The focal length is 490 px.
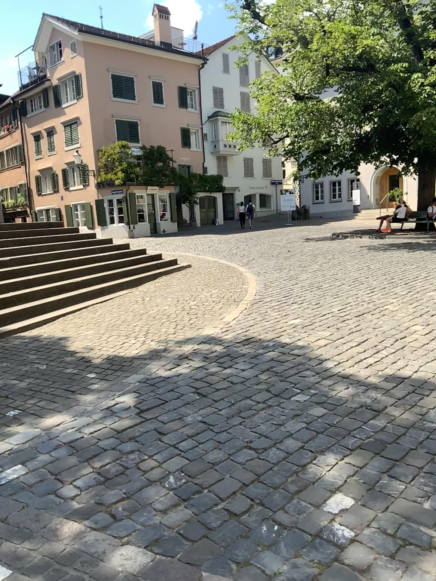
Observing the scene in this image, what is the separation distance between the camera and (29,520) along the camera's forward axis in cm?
239

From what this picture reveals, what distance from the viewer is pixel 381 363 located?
4258 mm

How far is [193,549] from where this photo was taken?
2.14 meters

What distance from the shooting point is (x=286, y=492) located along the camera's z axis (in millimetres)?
2514

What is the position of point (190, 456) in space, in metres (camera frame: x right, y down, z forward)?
(-0.17, 1.01, 2.93)

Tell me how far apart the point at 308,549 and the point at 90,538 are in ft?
3.25

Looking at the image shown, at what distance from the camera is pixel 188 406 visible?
12.0 feet

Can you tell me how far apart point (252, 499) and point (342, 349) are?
2490 mm

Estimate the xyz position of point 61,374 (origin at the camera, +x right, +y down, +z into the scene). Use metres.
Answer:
(-1.48, 0.80, 4.55)

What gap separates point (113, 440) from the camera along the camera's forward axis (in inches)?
125

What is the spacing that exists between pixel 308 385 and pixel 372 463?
1.17 metres

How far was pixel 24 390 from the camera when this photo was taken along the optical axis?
4.21 meters

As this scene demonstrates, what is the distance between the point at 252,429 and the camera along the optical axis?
10.6 feet

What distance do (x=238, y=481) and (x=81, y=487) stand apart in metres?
0.85

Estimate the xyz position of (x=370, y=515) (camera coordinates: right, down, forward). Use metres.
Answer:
(0.72, 1.07, 2.30)

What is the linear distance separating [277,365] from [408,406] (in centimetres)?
128

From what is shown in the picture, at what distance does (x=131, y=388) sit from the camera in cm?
410
